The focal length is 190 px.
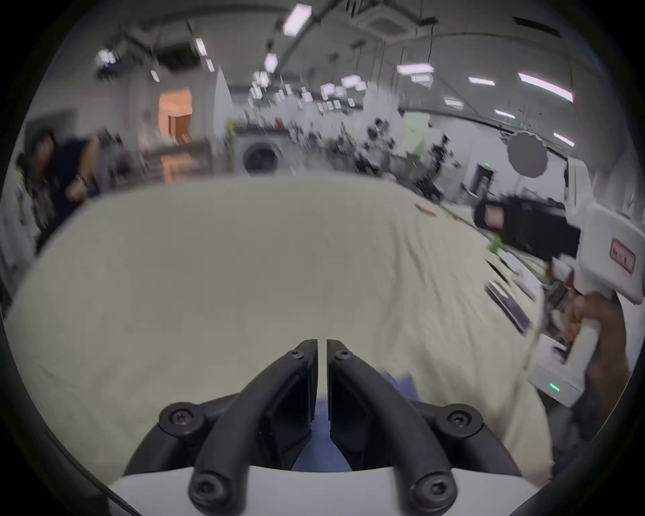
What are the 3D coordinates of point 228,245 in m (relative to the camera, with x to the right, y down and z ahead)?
(-0.196, -0.027, 0.366)

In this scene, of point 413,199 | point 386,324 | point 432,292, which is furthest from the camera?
point 413,199

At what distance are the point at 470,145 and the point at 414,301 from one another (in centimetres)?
523.3

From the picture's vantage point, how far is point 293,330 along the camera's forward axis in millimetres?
243

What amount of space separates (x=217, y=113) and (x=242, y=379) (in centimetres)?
724.9

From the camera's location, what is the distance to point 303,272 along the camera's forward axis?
0.334m

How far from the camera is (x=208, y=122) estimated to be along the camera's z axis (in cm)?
425.7

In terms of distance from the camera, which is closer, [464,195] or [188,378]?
[188,378]

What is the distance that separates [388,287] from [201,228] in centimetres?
44.3

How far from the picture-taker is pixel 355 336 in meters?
0.248

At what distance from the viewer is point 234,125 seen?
17.603 feet

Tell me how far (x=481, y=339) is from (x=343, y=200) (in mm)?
603

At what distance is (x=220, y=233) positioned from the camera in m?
0.396

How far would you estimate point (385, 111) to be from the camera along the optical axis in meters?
5.291

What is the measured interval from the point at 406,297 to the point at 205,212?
0.554 metres

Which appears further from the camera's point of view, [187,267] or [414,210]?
[414,210]

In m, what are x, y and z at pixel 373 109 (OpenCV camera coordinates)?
(1.770, -5.214, 5.181)

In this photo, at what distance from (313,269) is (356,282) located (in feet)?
0.262

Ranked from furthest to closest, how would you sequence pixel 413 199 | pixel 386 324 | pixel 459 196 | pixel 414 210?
pixel 459 196 > pixel 413 199 > pixel 414 210 > pixel 386 324

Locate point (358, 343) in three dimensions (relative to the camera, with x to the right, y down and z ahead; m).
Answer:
(0.048, 0.116, 0.240)

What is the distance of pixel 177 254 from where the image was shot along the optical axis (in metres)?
0.317

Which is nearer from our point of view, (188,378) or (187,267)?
(188,378)

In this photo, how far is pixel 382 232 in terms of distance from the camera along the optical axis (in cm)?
50.4
